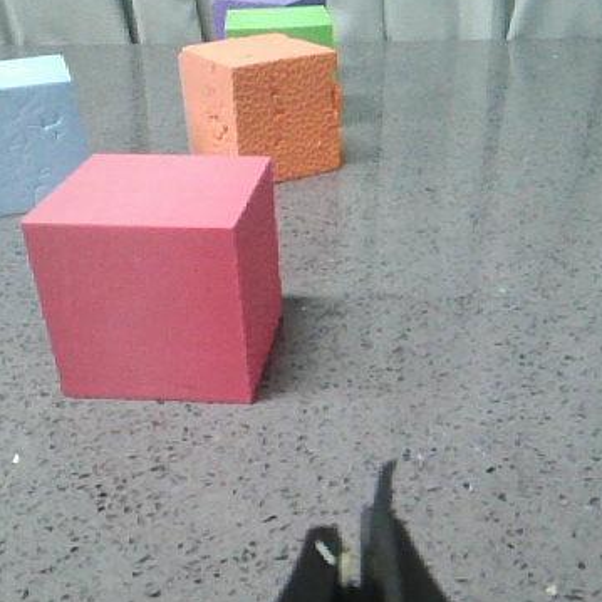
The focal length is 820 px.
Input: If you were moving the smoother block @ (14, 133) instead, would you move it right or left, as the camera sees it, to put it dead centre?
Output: right
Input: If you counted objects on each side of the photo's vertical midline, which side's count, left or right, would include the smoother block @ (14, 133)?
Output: left
